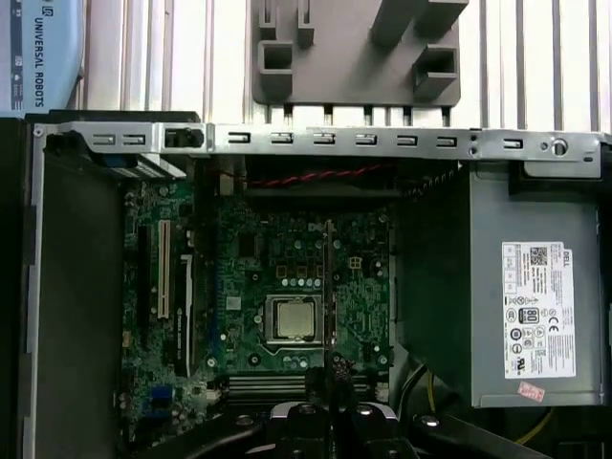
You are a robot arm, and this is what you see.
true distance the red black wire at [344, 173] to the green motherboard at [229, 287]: 7 inches.
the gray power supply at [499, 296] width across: 6 inches.
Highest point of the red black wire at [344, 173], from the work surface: 6 inches.
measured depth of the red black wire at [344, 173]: 8 inches.
